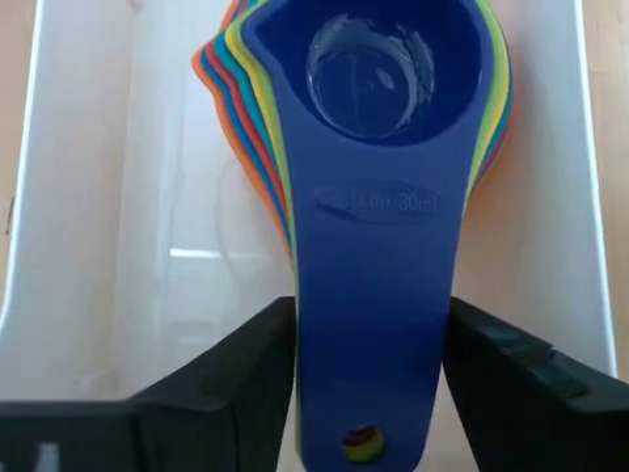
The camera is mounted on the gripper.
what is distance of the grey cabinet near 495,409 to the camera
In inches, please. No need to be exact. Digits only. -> Not found
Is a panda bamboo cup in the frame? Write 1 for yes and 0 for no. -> 0
How much more depth does the spot at 619,193 have than the spot at 311,333, in inches? No need to be exact. Digits only. -> 4
How much distance separates the camera from the dark blue cup near 374,79, in inches? No need to be exact. Digits only. -> 4
